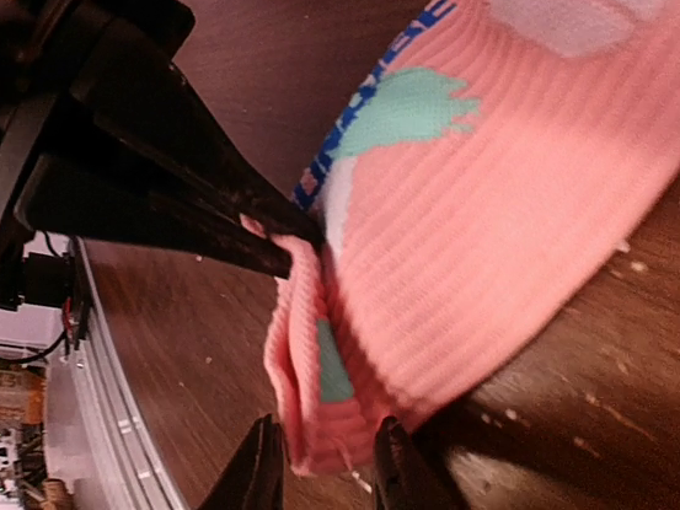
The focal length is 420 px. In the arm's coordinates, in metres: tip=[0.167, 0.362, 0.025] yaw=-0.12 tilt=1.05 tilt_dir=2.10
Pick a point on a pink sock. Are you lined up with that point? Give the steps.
Pink sock: at (519, 128)
Where the gripper would land if it went straight down: (326, 435)
Error right in the image ≈ 0.055 m
Error up in the image ≈ 0.063 m
Image right, in the arm's axes = (cos(yaw), sin(yaw)) = (cos(-0.12), sin(-0.12)) = (0.993, -0.120)
Image up, in the arm's axes = (-sin(yaw), cos(yaw)) = (0.120, 0.993)
Move = error right × image right + error up × image up = 0.055 × (0.993, -0.120) + 0.063 × (0.120, 0.993) = (0.062, 0.056) m
Goal = tip + move = (0.167, 0.362) + (0.062, 0.056) = (0.229, 0.418) m
Distance to move = √(0.062² + 0.056²) = 0.084 m
Lined up (within 0.02 m)? 0.084 ≥ 0.02, so no
